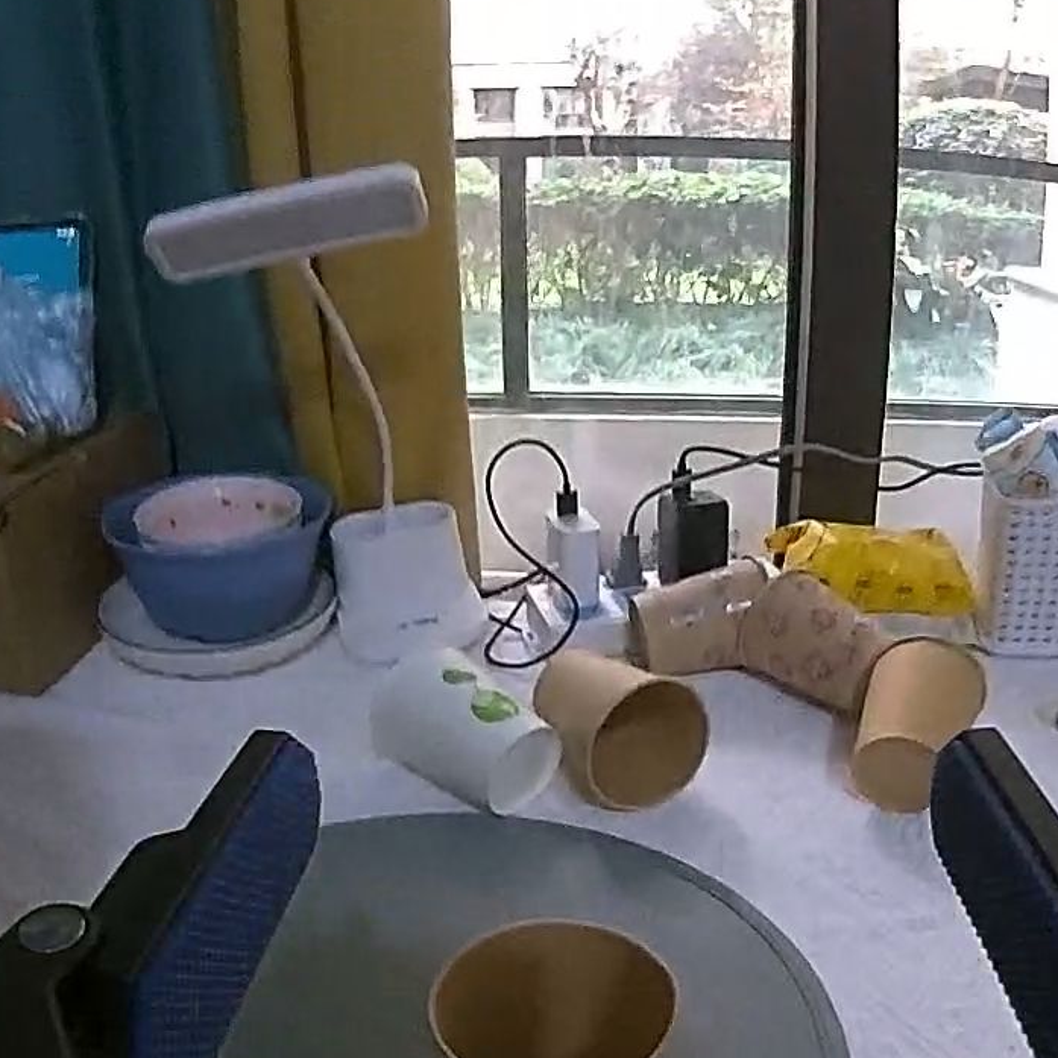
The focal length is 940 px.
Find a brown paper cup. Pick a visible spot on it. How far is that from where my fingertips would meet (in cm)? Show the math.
Where the fingertips would meet: pixel (631, 741), depth: about 12.9 cm
Brown paper cup: pixel (633, 727), depth: about 48.9 cm
Ahead = object depth - fingertip depth = 48.9 - 12.9 = 36.0 cm
Right of the fingertips: about 0.5 cm
Down from the fingertips: about 9.4 cm
Distance = sqrt(ahead^2 + right^2 + down^2) = sqrt(36.0^2 + 0.5^2 + 9.4^2) = 37.2 cm
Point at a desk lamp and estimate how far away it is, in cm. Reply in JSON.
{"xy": [406, 591], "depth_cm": 63.5}
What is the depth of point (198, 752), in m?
0.48
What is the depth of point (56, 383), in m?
0.59
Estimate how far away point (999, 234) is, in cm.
211.2
